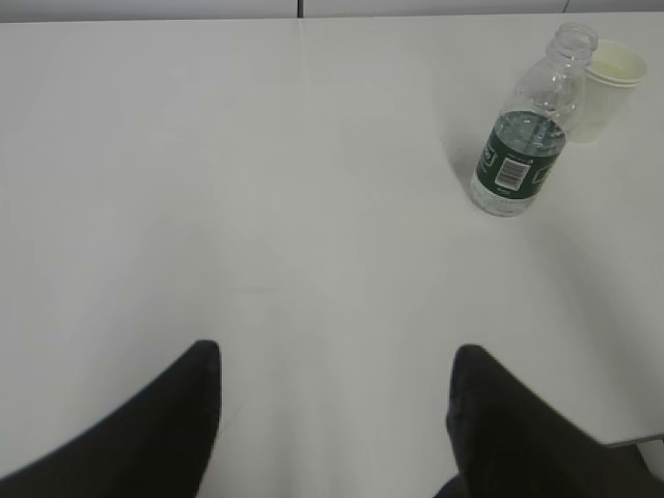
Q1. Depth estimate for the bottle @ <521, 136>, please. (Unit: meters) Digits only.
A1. 0.400

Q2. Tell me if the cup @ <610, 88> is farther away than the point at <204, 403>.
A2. yes

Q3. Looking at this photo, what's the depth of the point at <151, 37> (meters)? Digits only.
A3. 0.626

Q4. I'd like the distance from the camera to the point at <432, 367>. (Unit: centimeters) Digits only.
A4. 36.8

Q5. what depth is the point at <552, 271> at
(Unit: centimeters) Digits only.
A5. 43.0

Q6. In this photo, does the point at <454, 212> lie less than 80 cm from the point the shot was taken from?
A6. yes

